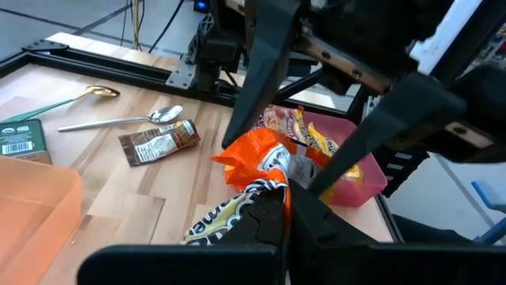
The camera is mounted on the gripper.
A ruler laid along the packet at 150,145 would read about 123 millimetres.
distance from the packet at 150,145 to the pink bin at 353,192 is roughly 345 millimetres
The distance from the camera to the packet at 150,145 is 434 millimetres.
